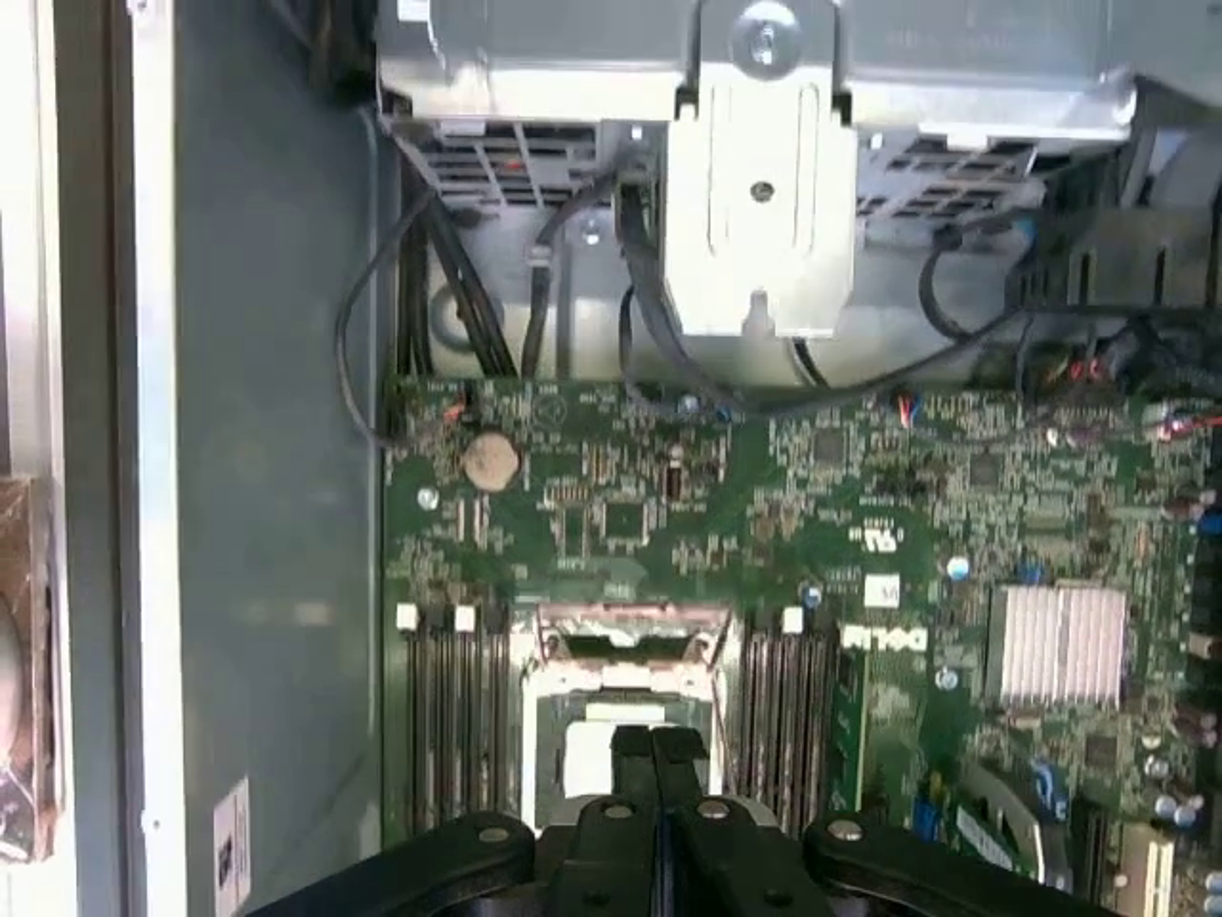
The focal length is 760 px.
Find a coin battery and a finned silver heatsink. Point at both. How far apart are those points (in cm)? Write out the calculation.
Coin battery: pixel (493, 457), depth ≈ 27.3 cm
Finned silver heatsink: pixel (1064, 640), depth ≈ 27.4 cm
Offset across the image ≈ 21.9 cm
Depth offset = 27.4 - 27.3 = 0.1 cm
Straight-line distance = √(offset across the image² + depth offset²) = √(21.9² + 0.1²) = 21.9 cm
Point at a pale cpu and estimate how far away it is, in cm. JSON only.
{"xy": [587, 747], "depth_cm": 27.7}
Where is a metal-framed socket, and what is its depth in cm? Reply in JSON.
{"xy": [621, 640], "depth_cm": 27.7}
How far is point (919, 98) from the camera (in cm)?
19.3
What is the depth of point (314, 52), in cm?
19.2
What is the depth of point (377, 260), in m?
0.246
